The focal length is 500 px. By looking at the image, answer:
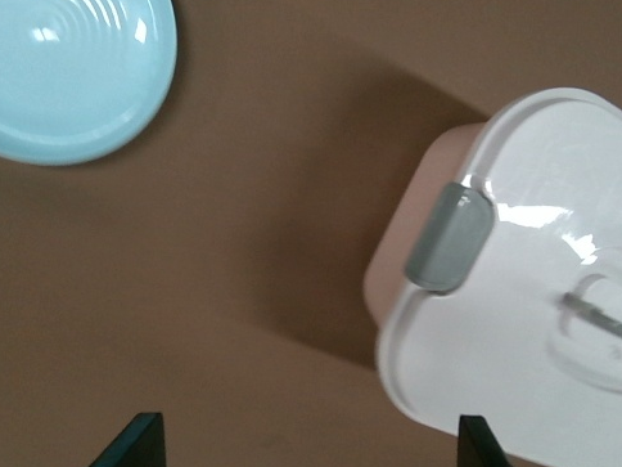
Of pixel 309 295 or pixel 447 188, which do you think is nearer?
pixel 447 188

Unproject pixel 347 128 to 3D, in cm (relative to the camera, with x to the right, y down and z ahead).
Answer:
(3.1, -8.9, 42.4)

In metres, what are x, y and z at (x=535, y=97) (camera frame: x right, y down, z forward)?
(0.133, -0.081, 0.289)

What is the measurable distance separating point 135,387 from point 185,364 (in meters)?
0.05

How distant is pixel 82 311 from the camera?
1.382 feet

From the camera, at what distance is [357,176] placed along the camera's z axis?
1.427 feet

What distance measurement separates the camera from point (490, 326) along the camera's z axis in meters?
0.31

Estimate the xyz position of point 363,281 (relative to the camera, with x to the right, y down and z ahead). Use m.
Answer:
(0.049, 0.044, 0.458)

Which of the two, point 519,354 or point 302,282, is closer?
point 519,354

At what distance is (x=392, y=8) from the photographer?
0.41 m

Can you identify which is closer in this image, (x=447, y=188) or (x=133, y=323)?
(x=447, y=188)

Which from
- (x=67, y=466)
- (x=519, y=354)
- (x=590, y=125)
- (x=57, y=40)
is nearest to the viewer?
(x=590, y=125)

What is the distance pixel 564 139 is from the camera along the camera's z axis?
0.29m

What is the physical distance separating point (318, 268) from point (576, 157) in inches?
9.09

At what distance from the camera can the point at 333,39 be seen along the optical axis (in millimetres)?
407

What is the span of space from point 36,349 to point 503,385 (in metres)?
0.37

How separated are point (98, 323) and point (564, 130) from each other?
382 mm

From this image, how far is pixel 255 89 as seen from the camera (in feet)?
1.33

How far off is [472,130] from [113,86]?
0.27 metres

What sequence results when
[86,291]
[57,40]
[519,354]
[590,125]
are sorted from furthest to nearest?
[86,291] > [57,40] > [519,354] > [590,125]

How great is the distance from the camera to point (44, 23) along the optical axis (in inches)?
14.45

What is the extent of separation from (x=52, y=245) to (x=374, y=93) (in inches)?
11.36

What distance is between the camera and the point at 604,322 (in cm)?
32.9
